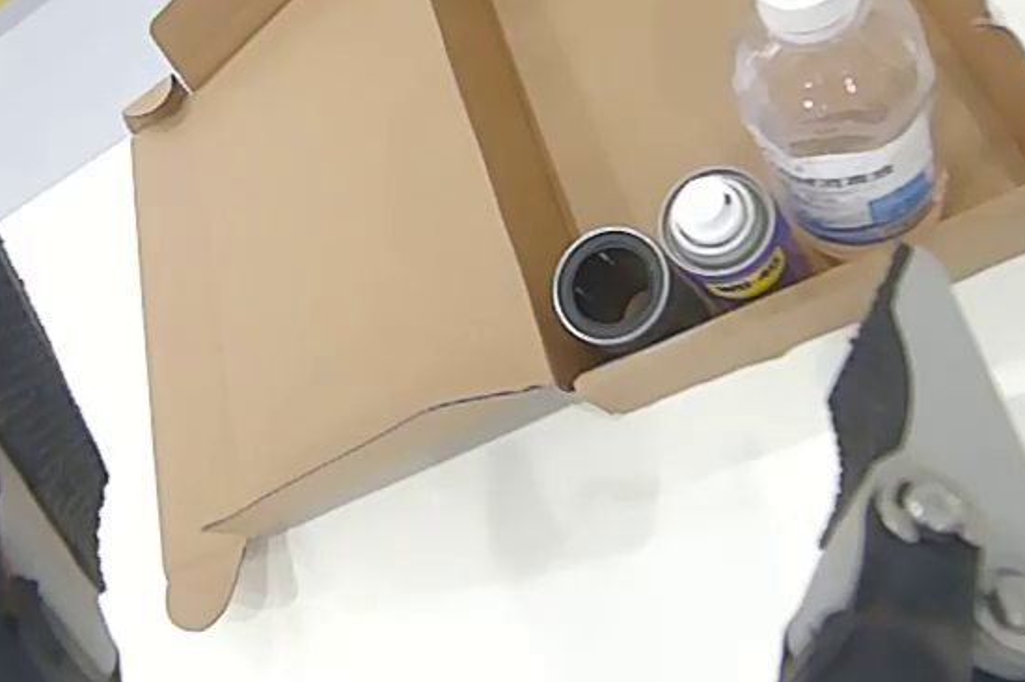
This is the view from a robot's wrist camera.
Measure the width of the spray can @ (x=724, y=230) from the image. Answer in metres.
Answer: About 0.042 meters
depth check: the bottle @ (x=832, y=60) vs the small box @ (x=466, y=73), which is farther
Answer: The small box
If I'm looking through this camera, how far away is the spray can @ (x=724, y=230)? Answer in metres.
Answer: About 0.322 meters
